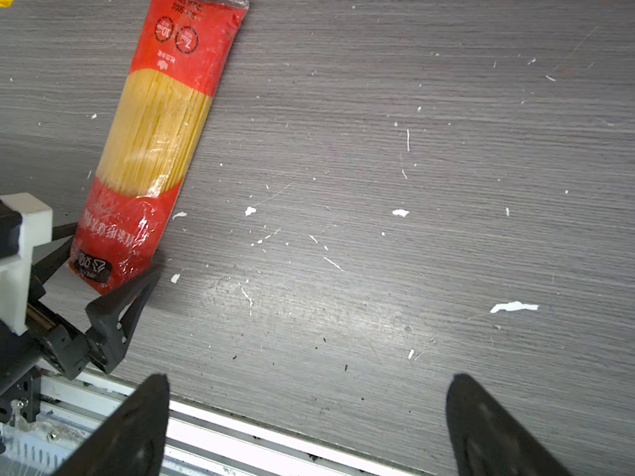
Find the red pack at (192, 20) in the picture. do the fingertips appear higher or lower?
lower
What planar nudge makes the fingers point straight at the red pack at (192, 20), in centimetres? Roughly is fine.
left 11; up 8
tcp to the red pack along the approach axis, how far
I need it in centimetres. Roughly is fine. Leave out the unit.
27
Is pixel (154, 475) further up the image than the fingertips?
no
